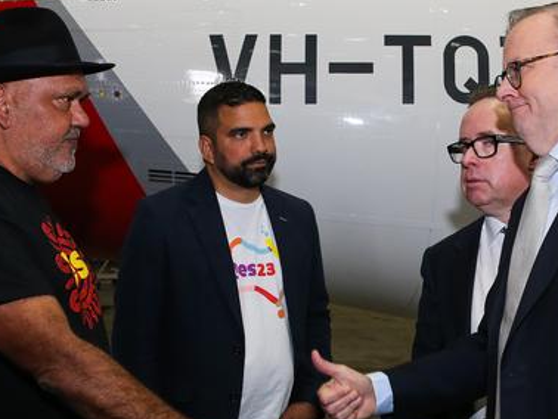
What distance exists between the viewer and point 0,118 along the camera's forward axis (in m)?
2.10

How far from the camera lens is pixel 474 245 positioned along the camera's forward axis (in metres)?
2.79

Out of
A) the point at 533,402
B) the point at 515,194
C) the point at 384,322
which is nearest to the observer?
the point at 533,402

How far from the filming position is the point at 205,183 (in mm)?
3016

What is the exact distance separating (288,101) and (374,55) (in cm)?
41

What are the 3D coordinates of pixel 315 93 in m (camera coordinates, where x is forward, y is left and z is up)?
(3.78, -0.15, 0.49)

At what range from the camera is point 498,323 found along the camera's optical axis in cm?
205

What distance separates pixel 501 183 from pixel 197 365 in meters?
1.10

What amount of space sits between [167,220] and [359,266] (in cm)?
137

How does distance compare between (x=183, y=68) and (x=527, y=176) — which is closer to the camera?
(x=527, y=176)

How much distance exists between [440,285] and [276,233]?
1.92 ft

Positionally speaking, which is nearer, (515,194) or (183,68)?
(515,194)

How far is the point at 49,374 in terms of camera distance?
1810 mm

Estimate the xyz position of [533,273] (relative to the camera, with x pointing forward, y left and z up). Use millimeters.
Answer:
(1785, -518, -130)

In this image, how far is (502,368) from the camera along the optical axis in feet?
6.02

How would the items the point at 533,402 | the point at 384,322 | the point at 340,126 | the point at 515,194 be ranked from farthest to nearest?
the point at 384,322 > the point at 340,126 > the point at 515,194 > the point at 533,402

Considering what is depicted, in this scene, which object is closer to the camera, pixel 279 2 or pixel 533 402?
pixel 533 402

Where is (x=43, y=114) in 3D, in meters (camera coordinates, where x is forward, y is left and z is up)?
(2.14, 0.55, 0.22)

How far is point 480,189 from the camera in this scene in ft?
9.01

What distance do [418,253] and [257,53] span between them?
1.11 m

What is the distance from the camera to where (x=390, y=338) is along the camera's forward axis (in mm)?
12427

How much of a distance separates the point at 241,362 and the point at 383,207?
4.23ft

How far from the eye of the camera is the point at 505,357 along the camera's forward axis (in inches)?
72.0
